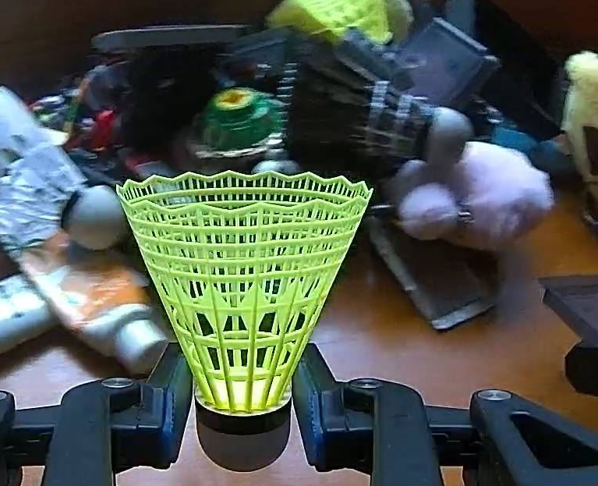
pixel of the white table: No white table in this image.
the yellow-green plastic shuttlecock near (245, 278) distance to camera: 130 millimetres.
